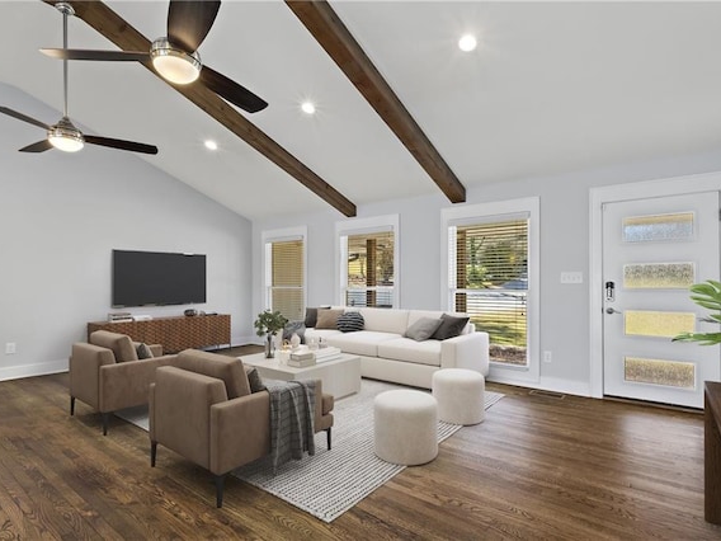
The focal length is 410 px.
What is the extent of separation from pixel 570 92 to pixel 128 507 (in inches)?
173

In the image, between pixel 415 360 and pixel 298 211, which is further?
pixel 298 211

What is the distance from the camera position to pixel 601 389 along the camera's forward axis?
431 centimetres

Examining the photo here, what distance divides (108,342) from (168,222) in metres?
3.55

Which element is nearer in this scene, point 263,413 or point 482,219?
point 263,413

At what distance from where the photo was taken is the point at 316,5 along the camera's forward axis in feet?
9.91

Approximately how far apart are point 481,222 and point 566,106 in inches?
72.6

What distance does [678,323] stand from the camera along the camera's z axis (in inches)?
154

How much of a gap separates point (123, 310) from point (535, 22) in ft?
21.2

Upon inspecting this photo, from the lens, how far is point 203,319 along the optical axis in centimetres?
686

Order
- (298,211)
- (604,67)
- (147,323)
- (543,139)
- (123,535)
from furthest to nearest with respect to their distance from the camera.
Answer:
(298,211) > (147,323) > (543,139) > (604,67) > (123,535)

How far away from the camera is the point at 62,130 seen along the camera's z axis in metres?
3.33

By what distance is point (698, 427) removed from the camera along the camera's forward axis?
3.43 metres

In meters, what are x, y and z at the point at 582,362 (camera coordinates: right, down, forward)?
(2.45, 1.01, 4.45)

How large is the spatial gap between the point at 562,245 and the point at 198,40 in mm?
4089

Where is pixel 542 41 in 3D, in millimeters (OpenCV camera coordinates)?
(1381, -1736, 3059)

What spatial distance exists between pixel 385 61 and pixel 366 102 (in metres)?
0.67

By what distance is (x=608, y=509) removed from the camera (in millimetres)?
2249

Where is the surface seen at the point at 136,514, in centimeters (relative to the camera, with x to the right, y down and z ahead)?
(-123, 134, 226)

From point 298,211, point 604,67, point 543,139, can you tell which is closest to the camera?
point 604,67

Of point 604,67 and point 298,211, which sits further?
point 298,211

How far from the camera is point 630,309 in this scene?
4.18 metres

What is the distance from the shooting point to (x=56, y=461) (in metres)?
2.92
